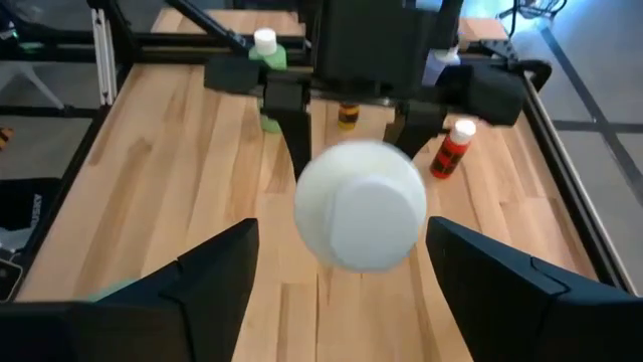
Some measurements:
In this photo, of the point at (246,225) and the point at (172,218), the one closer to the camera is the point at (246,225).
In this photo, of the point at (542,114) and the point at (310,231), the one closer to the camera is the point at (310,231).
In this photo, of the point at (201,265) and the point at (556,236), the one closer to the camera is the point at (201,265).
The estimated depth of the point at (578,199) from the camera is 46.2 cm.
